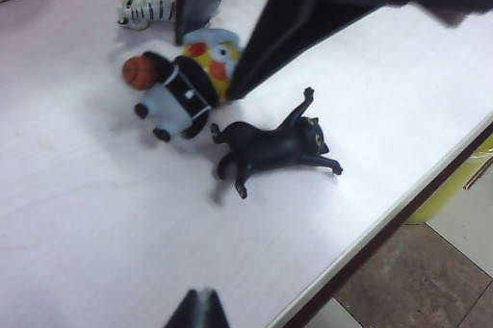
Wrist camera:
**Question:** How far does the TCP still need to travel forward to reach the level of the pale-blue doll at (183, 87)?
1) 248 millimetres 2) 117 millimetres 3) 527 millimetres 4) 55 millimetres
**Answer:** 2)

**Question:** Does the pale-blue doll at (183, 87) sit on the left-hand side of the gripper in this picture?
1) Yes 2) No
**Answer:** 1)

